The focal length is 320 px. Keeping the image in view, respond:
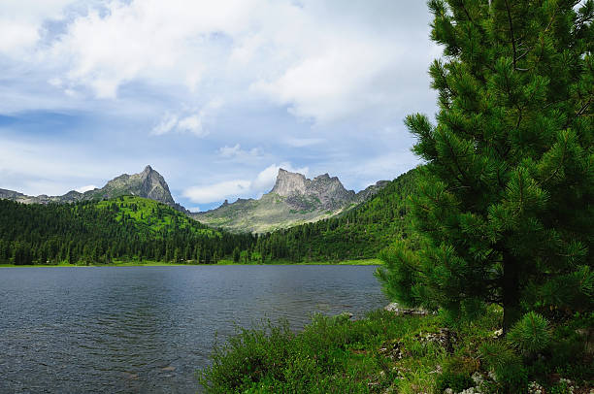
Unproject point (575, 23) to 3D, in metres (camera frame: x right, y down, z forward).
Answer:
(10.69, -6.66, 12.27)

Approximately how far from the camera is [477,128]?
415 inches

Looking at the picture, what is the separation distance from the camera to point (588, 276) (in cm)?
823

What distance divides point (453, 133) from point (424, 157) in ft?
4.00

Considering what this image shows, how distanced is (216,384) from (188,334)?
23.5m

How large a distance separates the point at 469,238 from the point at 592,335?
251 inches

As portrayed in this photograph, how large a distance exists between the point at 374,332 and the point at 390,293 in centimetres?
1414

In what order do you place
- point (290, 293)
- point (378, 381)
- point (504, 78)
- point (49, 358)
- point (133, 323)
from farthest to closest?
point (290, 293) > point (133, 323) > point (49, 358) > point (378, 381) > point (504, 78)

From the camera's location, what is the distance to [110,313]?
157ft

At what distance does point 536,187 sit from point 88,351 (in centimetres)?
3569

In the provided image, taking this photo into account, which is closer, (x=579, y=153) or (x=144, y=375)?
(x=579, y=153)

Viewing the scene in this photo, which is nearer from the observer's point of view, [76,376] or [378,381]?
[378,381]

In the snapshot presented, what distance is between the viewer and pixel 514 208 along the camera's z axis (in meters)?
8.41

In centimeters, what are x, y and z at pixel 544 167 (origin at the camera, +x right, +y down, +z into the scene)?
(665, -79, 856)

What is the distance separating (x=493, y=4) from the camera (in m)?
12.2

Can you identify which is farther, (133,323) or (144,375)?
(133,323)

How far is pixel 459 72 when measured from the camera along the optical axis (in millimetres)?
11422

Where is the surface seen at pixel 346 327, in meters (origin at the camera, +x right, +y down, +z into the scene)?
(3.67, 9.77, 23.88)

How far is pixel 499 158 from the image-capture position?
10.2 metres

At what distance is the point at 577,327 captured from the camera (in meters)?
12.5

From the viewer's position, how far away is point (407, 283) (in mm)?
11391

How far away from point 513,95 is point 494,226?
14.8 ft

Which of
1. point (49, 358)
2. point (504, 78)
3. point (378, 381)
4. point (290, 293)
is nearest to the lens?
point (504, 78)
